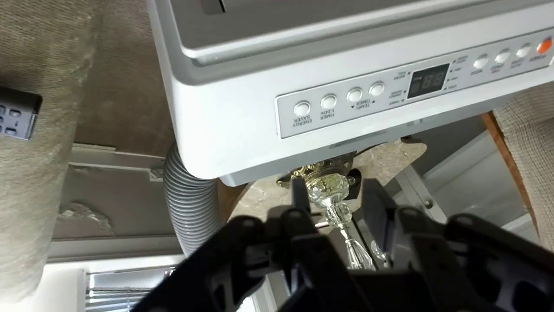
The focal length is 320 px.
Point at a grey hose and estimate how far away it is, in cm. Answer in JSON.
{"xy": [192, 208], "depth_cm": 77.9}
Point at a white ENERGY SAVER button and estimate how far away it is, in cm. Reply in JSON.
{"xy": [302, 108], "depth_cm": 27.9}
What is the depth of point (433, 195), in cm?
167.4
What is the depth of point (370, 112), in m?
0.309
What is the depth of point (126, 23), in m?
0.947
